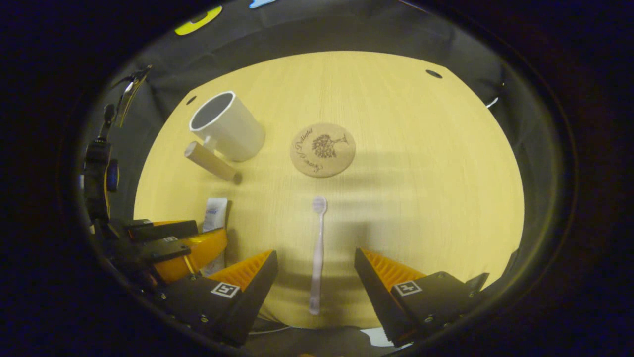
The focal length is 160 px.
The true width of the coaster at 322,145 is 89mm.
